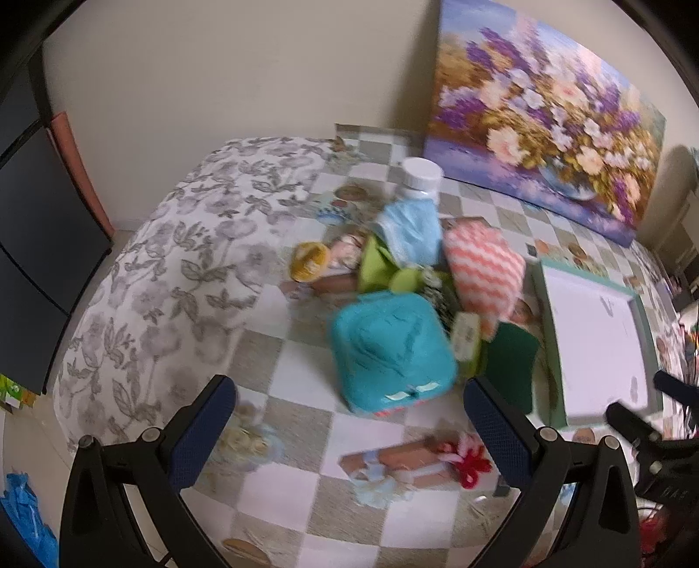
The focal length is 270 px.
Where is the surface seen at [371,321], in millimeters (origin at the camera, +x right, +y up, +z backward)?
(16, -15, -185)

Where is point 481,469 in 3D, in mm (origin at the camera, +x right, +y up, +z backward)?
(119, -151, -183)

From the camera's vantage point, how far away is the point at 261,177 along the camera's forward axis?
0.436 meters

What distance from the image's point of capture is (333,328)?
0.188 m

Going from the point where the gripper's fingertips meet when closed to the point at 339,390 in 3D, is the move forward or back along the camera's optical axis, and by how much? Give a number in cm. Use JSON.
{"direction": "forward", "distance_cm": 11.4}

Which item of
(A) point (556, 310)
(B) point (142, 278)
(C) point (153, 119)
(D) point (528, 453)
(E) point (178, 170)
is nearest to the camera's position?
(D) point (528, 453)

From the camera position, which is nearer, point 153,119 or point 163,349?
point 163,349

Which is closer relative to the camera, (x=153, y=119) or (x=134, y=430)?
(x=134, y=430)

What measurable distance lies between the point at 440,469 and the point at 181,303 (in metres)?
0.343

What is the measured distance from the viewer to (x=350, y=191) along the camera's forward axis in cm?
40.6

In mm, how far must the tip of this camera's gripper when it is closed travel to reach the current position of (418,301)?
92

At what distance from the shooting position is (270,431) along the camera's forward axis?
0.723 ft

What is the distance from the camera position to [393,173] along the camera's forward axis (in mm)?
440

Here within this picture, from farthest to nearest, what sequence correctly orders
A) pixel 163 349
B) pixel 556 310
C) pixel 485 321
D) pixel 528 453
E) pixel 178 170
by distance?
pixel 178 170 → pixel 556 310 → pixel 163 349 → pixel 485 321 → pixel 528 453

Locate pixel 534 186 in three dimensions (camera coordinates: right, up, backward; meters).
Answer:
(0.361, 0.221, -0.394)

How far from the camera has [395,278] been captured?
25.8 cm

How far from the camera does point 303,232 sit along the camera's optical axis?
1.161 ft

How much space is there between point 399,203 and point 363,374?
19.7 cm

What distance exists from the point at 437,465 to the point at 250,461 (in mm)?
174

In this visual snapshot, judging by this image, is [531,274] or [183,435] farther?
[531,274]

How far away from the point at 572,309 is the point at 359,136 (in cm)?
48.7

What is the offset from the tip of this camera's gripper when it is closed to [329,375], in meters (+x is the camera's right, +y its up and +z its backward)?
(-0.018, -0.039, -0.122)

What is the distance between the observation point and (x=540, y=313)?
11.29 inches

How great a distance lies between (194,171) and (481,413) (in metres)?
0.629

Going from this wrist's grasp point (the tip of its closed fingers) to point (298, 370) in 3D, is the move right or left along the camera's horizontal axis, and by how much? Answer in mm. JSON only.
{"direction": "left", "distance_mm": 49}

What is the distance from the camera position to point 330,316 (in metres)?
0.287

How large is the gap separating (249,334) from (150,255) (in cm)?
24.1
